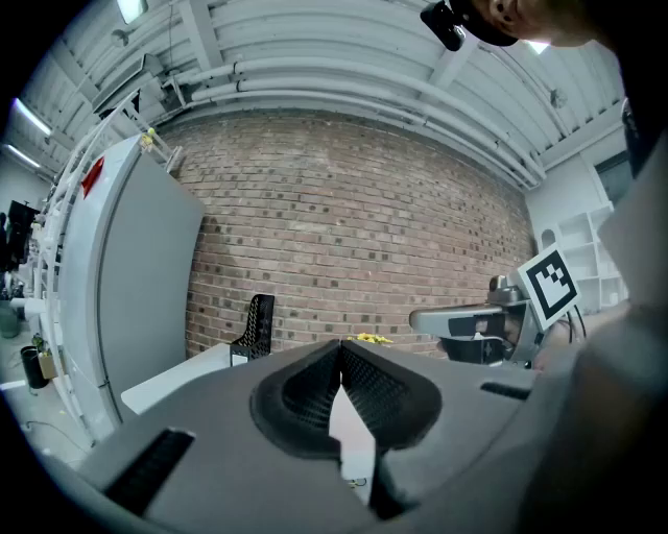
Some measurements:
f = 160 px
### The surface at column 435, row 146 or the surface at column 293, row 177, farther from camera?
The surface at column 435, row 146, I'd say.

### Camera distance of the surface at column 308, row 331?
That's 77.7 centimeters.

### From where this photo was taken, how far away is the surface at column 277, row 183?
Looks like 86.2 centimeters.

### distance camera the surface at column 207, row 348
It's about 68.2 centimeters away.

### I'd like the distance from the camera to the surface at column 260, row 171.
Its depth is about 85.8 centimeters.

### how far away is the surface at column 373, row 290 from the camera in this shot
Maybe 84.9 centimeters.

